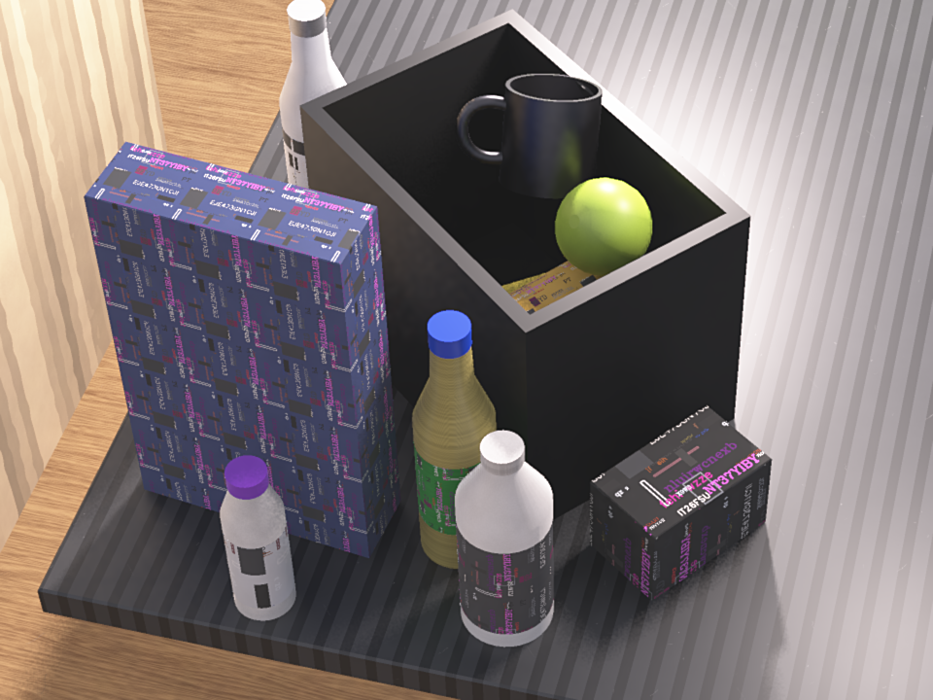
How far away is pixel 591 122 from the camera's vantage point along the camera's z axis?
5.634 ft

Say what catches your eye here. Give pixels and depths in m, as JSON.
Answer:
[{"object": "bottle", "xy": [447, 432], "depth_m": 1.606}]

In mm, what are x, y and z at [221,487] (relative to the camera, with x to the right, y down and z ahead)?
(-187, 105, 1731)

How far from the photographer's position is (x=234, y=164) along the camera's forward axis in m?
2.956

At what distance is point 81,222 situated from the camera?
2585 millimetres

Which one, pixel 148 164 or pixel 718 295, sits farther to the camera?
pixel 718 295

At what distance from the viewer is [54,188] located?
2494 mm

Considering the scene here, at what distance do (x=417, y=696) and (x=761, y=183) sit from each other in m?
0.704

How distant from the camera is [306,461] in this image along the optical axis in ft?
5.458

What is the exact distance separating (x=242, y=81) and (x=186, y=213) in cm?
156.7

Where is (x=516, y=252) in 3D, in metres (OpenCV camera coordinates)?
(0.043, -0.083, 1.941)

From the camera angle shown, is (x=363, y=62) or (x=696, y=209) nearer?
(x=696, y=209)

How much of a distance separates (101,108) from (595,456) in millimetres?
1066

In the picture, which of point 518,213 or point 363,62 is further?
point 363,62

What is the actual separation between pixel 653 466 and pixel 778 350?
23.0 centimetres

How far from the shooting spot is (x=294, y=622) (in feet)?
5.515

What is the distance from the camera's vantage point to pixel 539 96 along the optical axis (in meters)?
1.767

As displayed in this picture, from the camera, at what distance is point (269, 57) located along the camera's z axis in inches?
122.27
